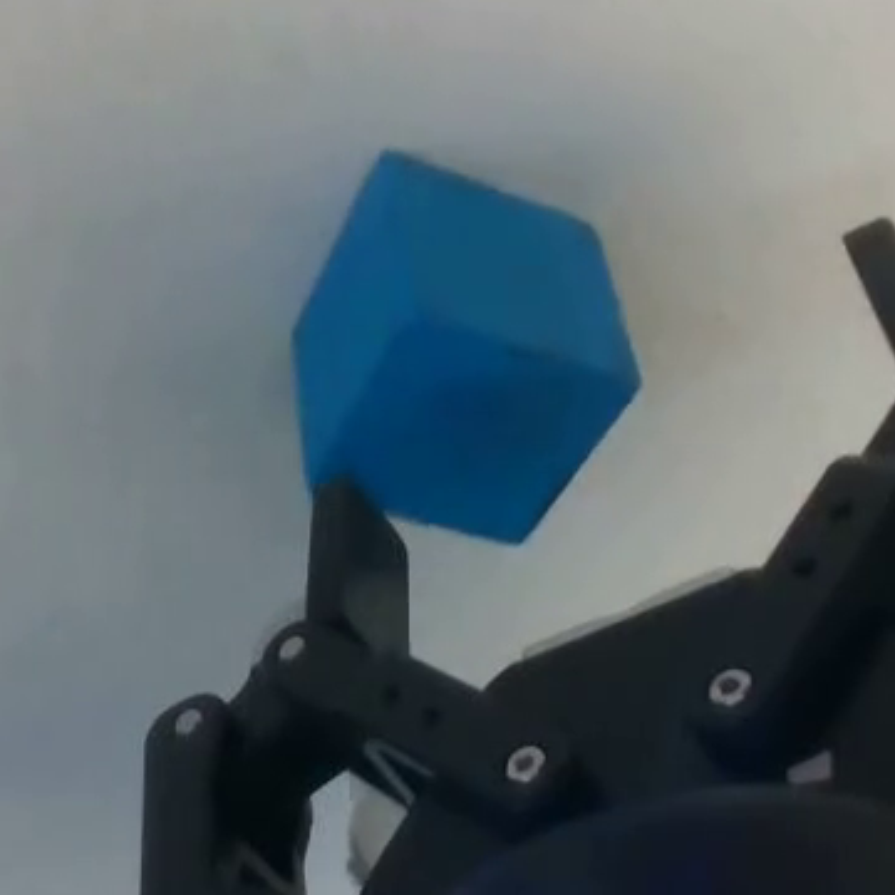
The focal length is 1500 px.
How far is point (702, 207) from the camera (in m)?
0.313
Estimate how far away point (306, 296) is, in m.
0.320
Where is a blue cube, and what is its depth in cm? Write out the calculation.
Position in the image: (467, 380)
Edges: (406, 519), (524, 198)
Size in pixels = √((524 − 406)² + (519 − 198)²) = 342 px
Physical size ≈ 6.7 cm
Distance = focal length × physical size / size in pixels = 1500 × 6.7 / 342 = 29.4 cm
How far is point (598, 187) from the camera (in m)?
0.306
